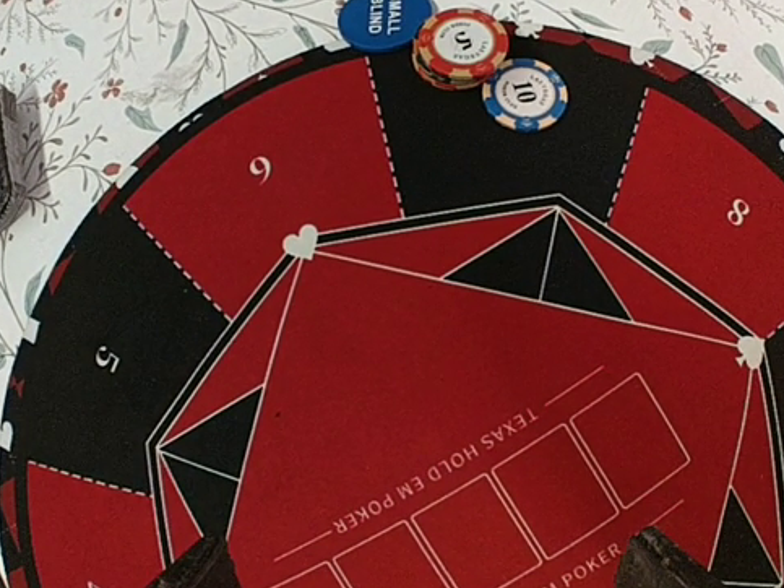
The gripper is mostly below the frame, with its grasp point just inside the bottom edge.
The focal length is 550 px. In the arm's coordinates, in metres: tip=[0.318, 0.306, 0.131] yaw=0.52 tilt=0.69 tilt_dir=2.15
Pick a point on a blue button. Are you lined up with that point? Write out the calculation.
Blue button: pixel (385, 17)
Where the gripper would land, going straight down: (443, 490)
Error right in the image ~ -0.022 m
Error up in the image ~ 0.222 m
Image right, in the arm's axes = (cos(yaw), sin(yaw)) = (cos(0.52), sin(0.52)) = (0.868, 0.497)
Image up, in the arm's axes = (-sin(yaw), cos(yaw)) = (-0.497, 0.868)
Move = error right * image right + error up * image up = -0.022 * (0.868, 0.497) + 0.222 * (-0.497, 0.868) = (-0.129, 0.182) m
Target = tip + move = (0.318, 0.306) + (-0.129, 0.182) = (0.189, 0.488) m
Distance to move = sqrt((-0.129)**2 + 0.182**2) = 0.223 m
Lined up (within 0.02 m)? 0.223 >= 0.02, so no
